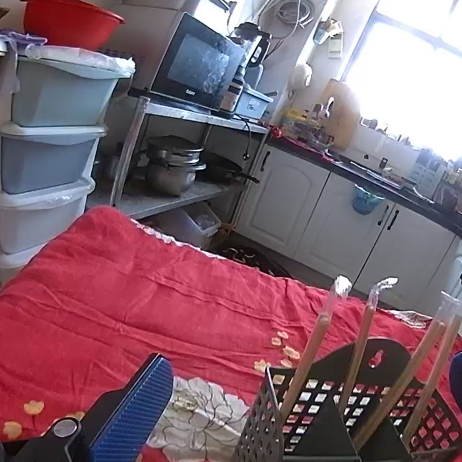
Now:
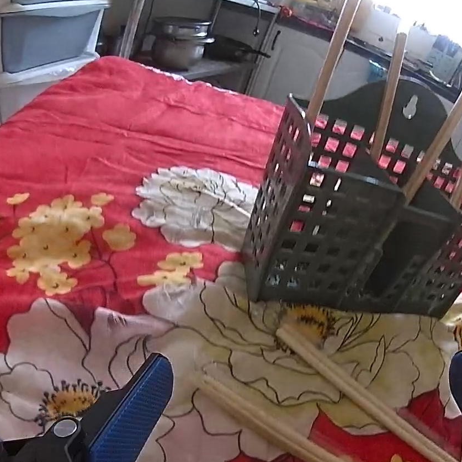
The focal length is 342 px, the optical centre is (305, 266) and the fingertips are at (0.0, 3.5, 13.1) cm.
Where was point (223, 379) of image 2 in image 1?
out of view
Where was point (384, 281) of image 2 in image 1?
out of view
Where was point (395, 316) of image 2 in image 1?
out of view
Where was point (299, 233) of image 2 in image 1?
out of view
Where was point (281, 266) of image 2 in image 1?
out of view
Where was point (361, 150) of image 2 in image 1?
[329, 400]
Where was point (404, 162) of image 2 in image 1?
[369, 397]
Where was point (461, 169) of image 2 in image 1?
[423, 392]
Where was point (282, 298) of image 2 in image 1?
out of view
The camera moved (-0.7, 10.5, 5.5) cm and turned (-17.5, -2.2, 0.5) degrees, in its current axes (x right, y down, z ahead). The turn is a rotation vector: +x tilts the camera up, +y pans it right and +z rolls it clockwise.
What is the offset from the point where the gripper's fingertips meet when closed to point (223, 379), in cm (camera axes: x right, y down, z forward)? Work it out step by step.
In image 1: out of view, so can't triangulate
Estimated depth ≈ 16.9 cm
Right of the camera ≈ -4.3 cm
Down from the camera ≈ 6.0 cm
Offset = (right, down, depth) - fingertips = (-4.3, 6.0, 16.9) - (0.0, 3.5, 13.1) = (-4.3, 2.5, 3.8) cm
Would closing now pinch that exact spot? no
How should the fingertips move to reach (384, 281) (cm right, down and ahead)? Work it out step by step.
In image 1: out of view, so can't triangulate
Estimated depth ≈ 23.4 cm
Right of the camera = (x - centre x) · depth / focal length = (384 - 305) · 23.4 / 342 = 5.4 cm
Down from the camera = (y - centre y) · depth / focal length = (281 - 266) · 23.4 / 342 = 1.0 cm
Offset = (right, down, depth) - fingertips = (5.4, 1.0, 23.4) - (0.0, 3.5, 13.1) = (5.4, -2.5, 10.3) cm
Would closing now pinch that exact spot? no
